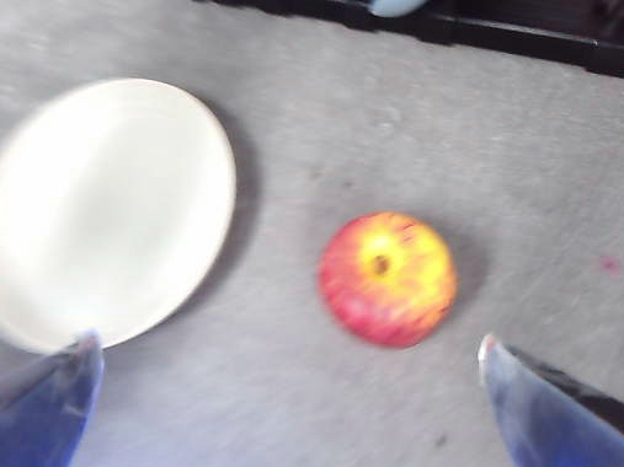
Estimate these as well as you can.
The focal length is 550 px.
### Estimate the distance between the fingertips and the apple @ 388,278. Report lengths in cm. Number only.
15.0

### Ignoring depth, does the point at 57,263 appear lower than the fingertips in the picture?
no

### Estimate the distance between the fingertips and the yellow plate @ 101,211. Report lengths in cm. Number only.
31.4

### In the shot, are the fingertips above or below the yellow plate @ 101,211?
below

